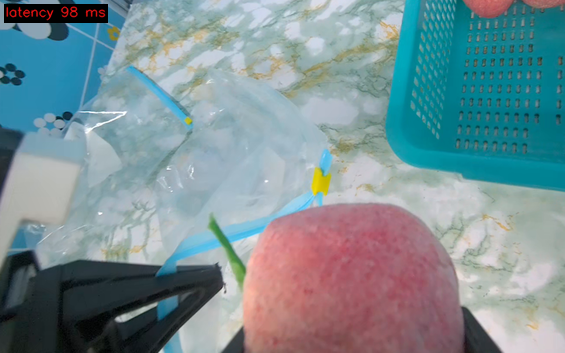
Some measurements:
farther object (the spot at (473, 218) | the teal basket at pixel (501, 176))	The spot at (473, 218)
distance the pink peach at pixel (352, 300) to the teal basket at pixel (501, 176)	16.6 centimetres
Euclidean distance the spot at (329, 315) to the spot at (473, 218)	26.0 centimetres
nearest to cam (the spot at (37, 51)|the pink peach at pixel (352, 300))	The pink peach at pixel (352, 300)
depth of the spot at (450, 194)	27.2 centimetres
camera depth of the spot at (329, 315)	6.5 centimetres
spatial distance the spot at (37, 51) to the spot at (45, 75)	4.3 centimetres
